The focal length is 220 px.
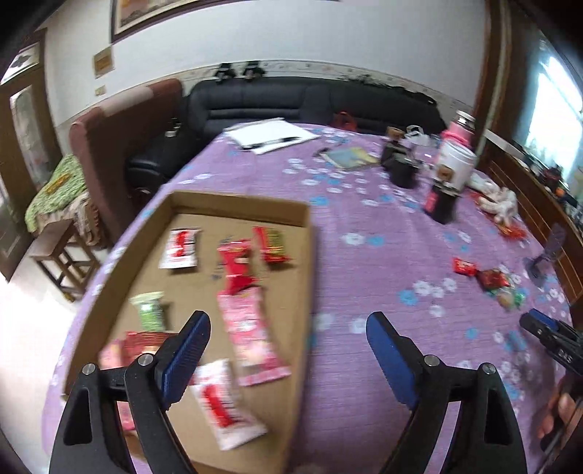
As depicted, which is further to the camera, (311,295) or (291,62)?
(291,62)

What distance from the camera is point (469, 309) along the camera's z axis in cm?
21.6

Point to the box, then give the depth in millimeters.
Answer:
(306,255), 230 millimeters

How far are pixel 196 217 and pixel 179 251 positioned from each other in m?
0.077

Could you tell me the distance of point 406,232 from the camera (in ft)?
0.989

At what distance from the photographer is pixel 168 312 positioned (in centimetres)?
20.2

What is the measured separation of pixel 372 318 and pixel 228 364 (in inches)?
5.28

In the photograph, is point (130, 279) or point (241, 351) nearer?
point (241, 351)

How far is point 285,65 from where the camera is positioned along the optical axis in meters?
1.168

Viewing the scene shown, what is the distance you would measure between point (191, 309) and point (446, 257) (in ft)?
1.122

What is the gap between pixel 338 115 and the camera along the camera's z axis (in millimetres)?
1019

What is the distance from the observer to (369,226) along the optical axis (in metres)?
0.305

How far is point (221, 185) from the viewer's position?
353mm

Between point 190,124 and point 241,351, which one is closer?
point 241,351

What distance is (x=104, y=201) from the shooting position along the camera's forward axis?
926 mm

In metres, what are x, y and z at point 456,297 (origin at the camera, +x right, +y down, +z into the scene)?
(0.220, 0.061, 0.228)

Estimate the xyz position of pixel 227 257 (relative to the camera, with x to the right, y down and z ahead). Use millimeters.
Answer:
(-65, 7, 235)

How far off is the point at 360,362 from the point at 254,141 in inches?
19.72
